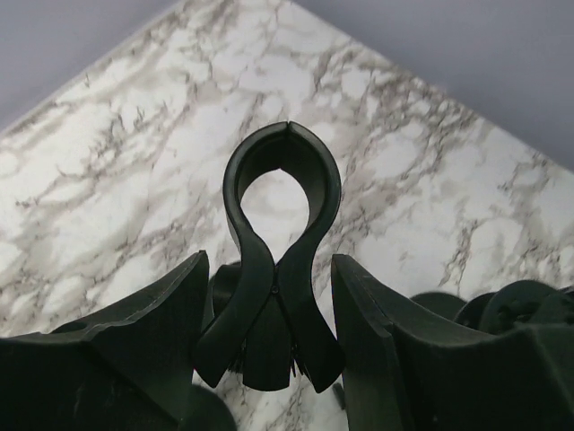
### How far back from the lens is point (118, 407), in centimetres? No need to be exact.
That's 7 centimetres.

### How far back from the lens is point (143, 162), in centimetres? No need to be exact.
That's 40 centimetres.

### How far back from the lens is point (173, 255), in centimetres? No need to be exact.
That's 37 centimetres.

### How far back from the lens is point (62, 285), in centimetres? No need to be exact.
That's 34 centimetres.

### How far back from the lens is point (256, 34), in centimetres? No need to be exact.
That's 50 centimetres.

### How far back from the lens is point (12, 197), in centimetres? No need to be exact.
That's 37 centimetres.

